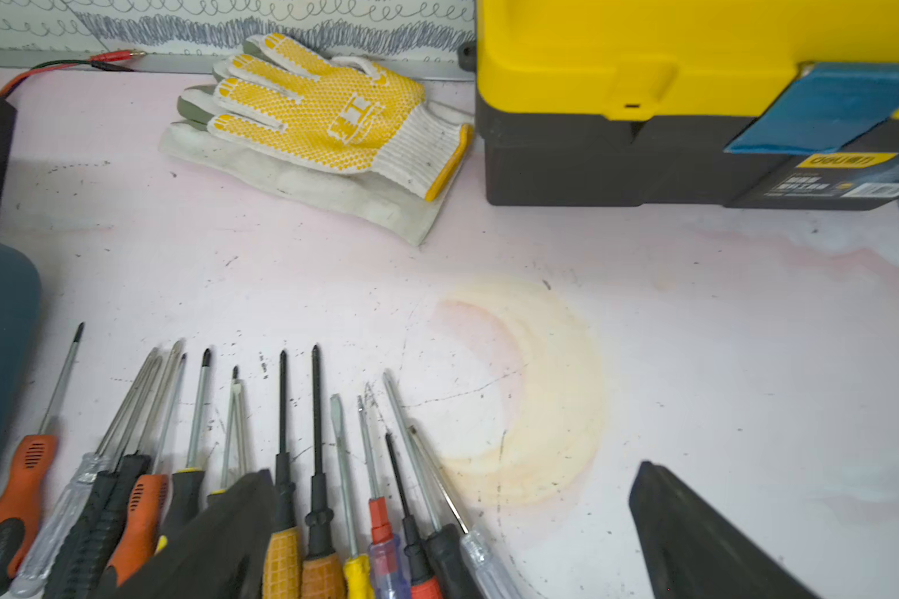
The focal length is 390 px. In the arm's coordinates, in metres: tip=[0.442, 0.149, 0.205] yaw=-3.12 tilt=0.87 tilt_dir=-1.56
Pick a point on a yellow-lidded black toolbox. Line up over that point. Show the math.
Yellow-lidded black toolbox: at (739, 50)
Spot straight below the gripper: (447, 465)
Error right in the picture ≈ 0.132 m
Error up in the picture ≈ 0.166 m
Picture right, in the arm's axes = (cos(yaw), sin(yaw)) = (cos(-3.12), sin(-3.12)) = (-1.000, -0.022)
Picture up, in the arm's axes = (-sin(yaw), cos(yaw)) = (0.022, -1.000)
Move = error right × picture right + error up × picture up = 0.132 × (-1.000, -0.022) + 0.166 × (0.022, -1.000) = (-0.128, -0.169) m
Goal = tip + move = (0.442, 0.149) + (-0.128, -0.169) = (0.314, -0.020) m
Distance to move = √((-0.128)² + (-0.169)²) = 0.212 m
Lined up to begin with (within 0.02 m)? 0.212 ≥ 0.02, so no
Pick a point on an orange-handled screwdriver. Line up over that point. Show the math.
Orange-handled screwdriver: at (16, 518)
Spot straight below the gripper: (447, 465)
Error right in the picture ≈ -0.265 m
Error up in the picture ≈ -0.030 m
Picture right, in the arm's axes = (cos(yaw), sin(yaw)) = (cos(-3.12), sin(-3.12)) = (-1.000, -0.022)
Picture up, in the arm's axes = (-sin(yaw), cos(yaw)) = (0.022, -1.000)
Move = error right × picture right + error up × picture up = -0.265 × (-1.000, -0.022) + (-0.030) × (0.022, -1.000) = (0.264, 0.036) m
Goal = tip + move = (0.442, 0.149) + (0.264, 0.036) = (0.706, 0.185) m
Distance to move = √(0.264² + 0.036²) = 0.266 m
Lined up to begin with (within 0.02 m)? 0.266 ≥ 0.02, so no
